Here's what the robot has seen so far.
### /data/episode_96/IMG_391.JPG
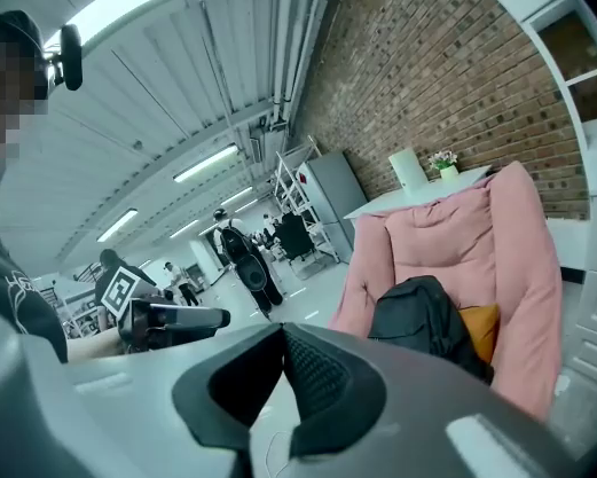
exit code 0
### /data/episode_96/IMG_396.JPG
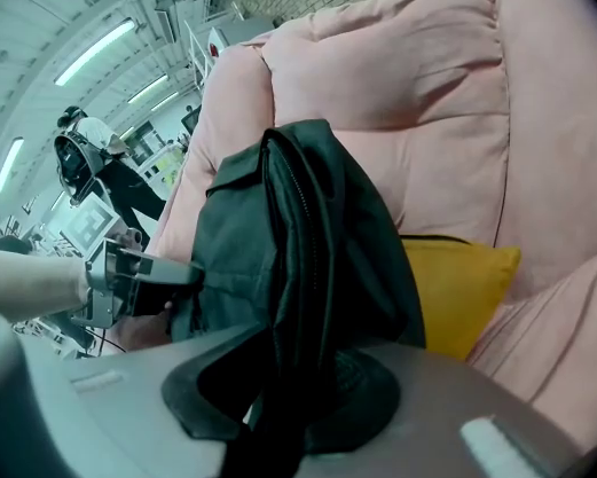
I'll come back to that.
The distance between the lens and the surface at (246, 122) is 0.27 m.
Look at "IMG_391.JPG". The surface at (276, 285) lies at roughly 2.51 m from the camera.
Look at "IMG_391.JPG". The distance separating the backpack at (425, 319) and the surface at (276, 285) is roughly 2.32 m.
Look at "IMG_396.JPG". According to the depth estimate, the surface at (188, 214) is 0.27 m from the camera.
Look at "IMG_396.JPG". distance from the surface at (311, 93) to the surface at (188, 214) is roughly 0.29 m
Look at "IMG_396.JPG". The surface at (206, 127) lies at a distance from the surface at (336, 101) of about 0.24 m.
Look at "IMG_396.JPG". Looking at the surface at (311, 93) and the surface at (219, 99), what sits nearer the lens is the surface at (311, 93).
